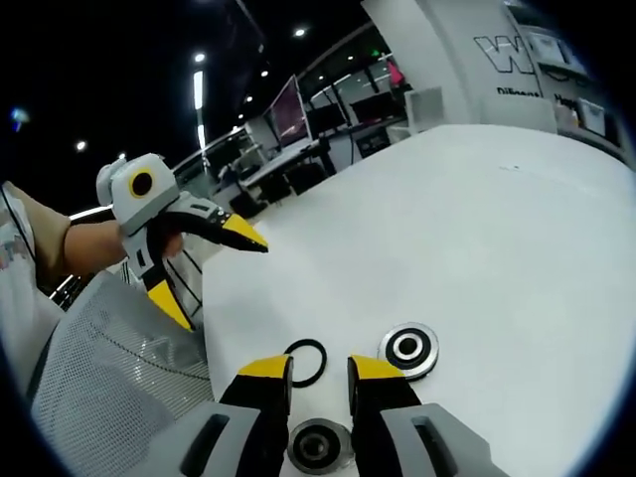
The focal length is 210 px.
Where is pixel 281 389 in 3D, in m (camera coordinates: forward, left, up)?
(0.072, 0.016, -0.056)

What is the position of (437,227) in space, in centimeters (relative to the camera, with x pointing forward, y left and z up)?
(23.2, -14.6, 3.1)

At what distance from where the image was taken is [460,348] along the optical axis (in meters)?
0.116

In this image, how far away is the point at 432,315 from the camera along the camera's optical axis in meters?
0.149

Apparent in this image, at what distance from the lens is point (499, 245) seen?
0.535ft

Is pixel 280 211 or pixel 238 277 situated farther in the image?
pixel 280 211

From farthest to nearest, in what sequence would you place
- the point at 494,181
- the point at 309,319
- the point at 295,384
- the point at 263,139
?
the point at 263,139 > the point at 494,181 > the point at 309,319 > the point at 295,384

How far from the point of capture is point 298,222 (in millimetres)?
417

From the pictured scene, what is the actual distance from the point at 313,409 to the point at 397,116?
2293 millimetres

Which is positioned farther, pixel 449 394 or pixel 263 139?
pixel 263 139

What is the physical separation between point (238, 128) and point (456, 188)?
5219 millimetres

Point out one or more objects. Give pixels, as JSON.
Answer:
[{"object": "ring", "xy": [305, 361]}]

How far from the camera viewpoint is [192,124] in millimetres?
2994

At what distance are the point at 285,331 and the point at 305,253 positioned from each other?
0.432ft

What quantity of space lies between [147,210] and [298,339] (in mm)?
204

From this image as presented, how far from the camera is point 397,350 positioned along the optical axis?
0.121 metres

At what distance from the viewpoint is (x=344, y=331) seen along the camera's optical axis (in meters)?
0.175

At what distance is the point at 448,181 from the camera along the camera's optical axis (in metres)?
0.311
